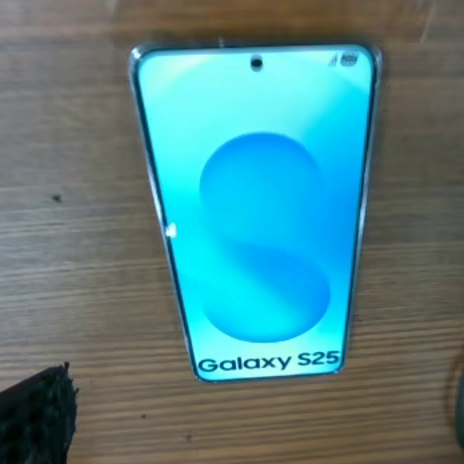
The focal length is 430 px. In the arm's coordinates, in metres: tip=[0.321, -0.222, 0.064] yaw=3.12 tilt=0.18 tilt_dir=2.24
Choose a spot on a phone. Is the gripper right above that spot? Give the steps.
Phone: at (255, 112)
Where the gripper would land: (261, 227)
Error right in the image ≈ -0.001 m
Error up in the image ≈ 0.041 m
Image right, in the arm's axes = (cos(yaw), sin(yaw)) = (cos(3.12), sin(3.12)) = (-1.000, 0.022)
Image up, in the arm's axes = (-sin(yaw), cos(yaw)) = (-0.022, -1.000)
Move = error right · image right + error up · image up = -0.001 · (-1.000, 0.022) + 0.041 · (-0.022, -1.000) = (0.000, -0.041) m
Target = tip + move = (0.321, -0.222) + (0.000, -0.041) = (0.321, -0.263) m
Length of the move = √(0.000² + (-0.041)²) = 0.041 m
Lined up (within 0.02 m)? 0.041 ≥ 0.02, so no
